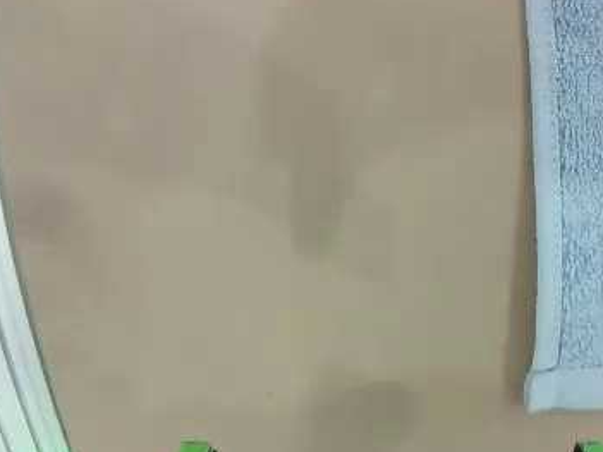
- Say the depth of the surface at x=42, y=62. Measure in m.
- 0.183 m
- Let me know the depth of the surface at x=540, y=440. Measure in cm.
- 18.9 cm
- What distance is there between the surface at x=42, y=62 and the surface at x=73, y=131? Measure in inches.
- 1.0 in
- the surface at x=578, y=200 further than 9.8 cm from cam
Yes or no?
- Yes
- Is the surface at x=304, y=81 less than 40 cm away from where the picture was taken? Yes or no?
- Yes
